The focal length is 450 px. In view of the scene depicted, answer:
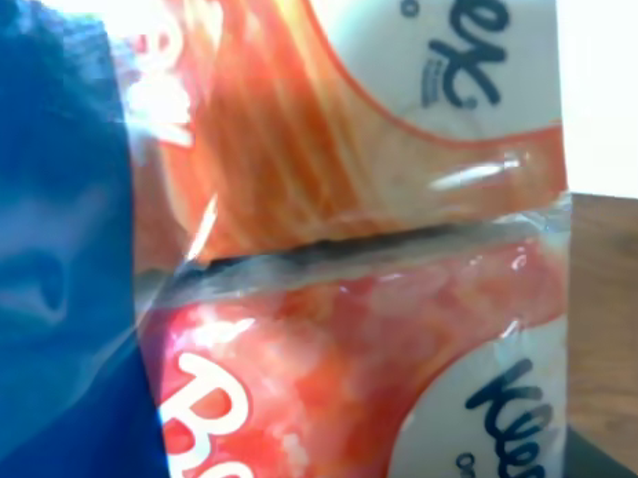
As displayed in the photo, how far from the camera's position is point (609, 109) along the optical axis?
0.554 meters

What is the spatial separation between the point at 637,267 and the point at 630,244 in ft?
0.126

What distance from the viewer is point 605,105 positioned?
54.8cm

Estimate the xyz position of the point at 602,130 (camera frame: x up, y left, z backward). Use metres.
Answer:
(0.145, -0.377, -0.584)

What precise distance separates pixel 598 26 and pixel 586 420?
44.2 cm

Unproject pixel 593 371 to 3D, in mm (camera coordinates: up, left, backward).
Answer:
(-165, -343, -551)

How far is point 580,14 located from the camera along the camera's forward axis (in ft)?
1.475

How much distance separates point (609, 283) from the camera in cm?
61.7

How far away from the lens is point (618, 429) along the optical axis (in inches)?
20.41

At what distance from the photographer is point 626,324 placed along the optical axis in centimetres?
58.7

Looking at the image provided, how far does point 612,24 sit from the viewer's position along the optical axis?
0.456 metres

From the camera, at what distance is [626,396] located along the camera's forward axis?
0.539 m

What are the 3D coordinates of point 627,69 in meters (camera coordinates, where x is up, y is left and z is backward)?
(0.194, -0.353, -0.501)

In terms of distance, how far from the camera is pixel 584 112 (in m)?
0.559
